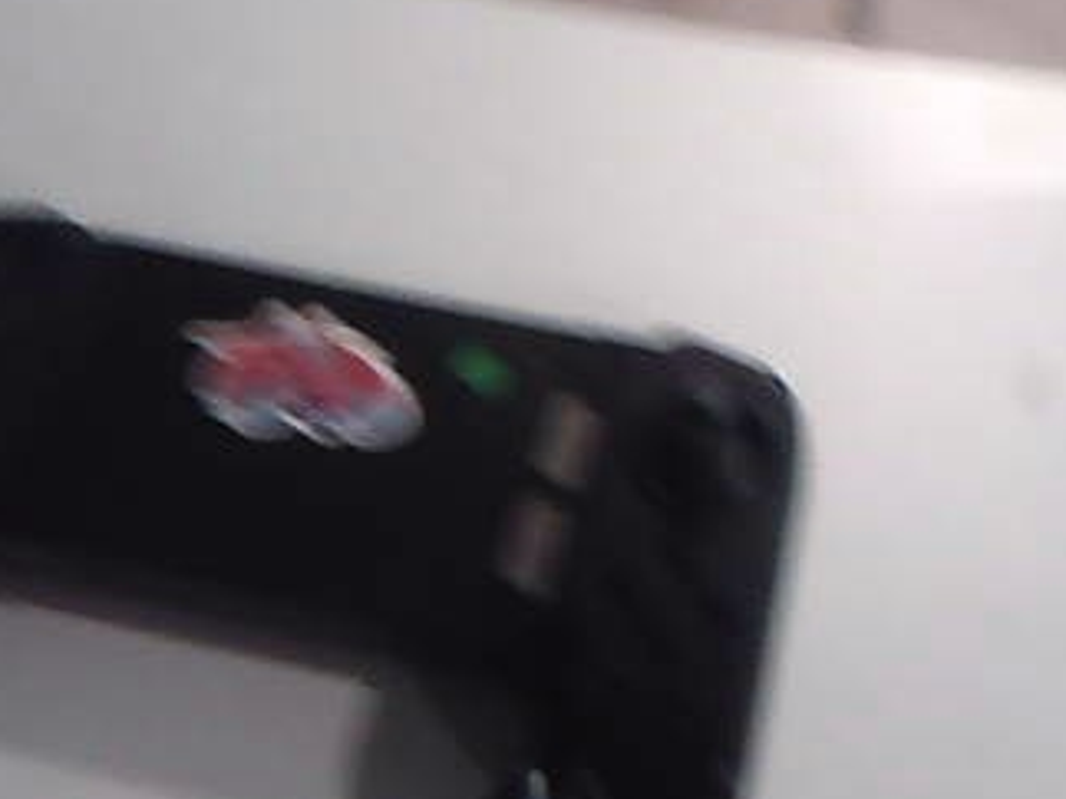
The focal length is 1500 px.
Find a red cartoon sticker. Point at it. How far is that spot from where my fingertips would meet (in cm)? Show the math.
Where the fingertips would meet: pixel (545, 794), depth ≈ 9.6 cm
Red cartoon sticker: pixel (282, 371), depth ≈ 33.1 cm
Forward = object depth - fingertip depth = 33.1 - 9.6 = 23.5 cm
Right of the fingertips ≈ -8.0 cm
Down from the fingertips ≈ -0.2 cm
Total distance = sqrt(forward^2 + right^2 + down^2) = sqrt(23.5^2 + (-8.0)^2 + (-0.2)^2) = 24.8 cm
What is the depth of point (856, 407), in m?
0.36
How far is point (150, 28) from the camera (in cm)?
44.5
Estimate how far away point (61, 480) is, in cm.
31.0
